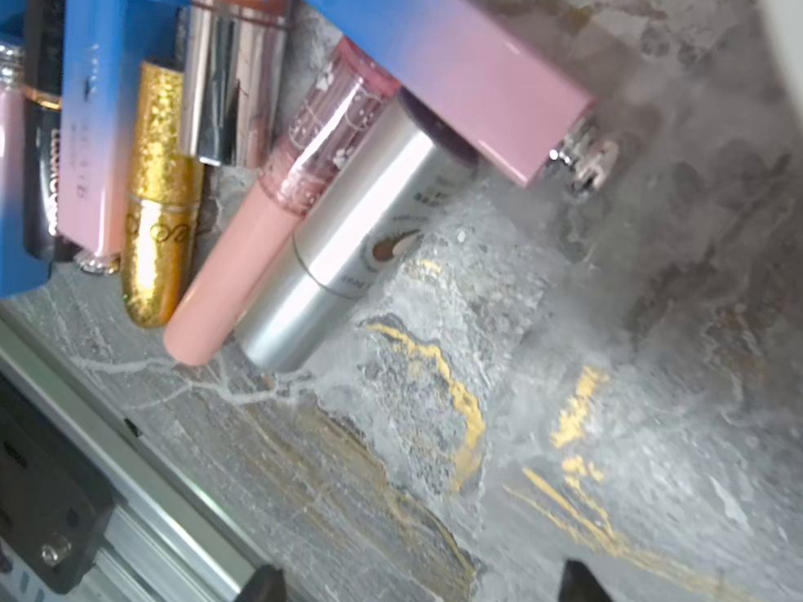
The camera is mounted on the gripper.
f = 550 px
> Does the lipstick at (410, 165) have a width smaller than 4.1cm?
Yes
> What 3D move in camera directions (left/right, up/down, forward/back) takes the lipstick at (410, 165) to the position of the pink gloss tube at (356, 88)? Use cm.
Left by 1.2cm, up by 1.7cm, forward by 0.6cm
